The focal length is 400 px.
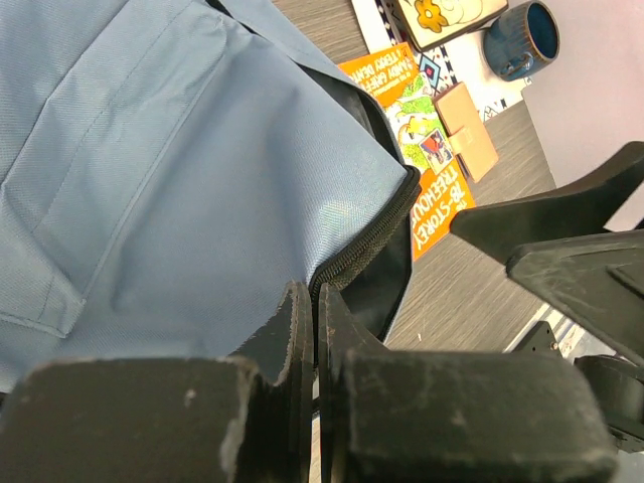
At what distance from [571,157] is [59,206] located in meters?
0.65

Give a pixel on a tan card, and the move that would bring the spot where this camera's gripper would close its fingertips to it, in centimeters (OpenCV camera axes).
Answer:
(465, 130), offset (16.7, -14.8, 30.2)

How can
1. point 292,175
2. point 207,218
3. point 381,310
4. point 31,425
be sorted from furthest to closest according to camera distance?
point 381,310 > point 207,218 > point 292,175 > point 31,425

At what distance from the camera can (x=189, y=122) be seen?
251 mm

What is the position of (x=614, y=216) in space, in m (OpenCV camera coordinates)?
(0.164, -0.015, 0.220)

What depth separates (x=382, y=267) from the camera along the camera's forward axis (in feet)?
0.81

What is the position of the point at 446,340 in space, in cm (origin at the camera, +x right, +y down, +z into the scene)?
(13.7, 10.8, 43.8)

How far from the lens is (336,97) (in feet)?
0.93

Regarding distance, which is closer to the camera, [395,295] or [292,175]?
[292,175]

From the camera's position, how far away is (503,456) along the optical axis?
0.03 metres

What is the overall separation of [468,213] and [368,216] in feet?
0.25

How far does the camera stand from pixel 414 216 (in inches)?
15.46

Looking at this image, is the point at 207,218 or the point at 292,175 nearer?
the point at 292,175

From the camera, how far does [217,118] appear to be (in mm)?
247

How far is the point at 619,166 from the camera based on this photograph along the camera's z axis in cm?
21.9

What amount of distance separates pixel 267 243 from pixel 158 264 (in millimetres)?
70

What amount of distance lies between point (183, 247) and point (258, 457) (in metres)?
0.19

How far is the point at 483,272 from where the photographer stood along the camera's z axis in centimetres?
48.1
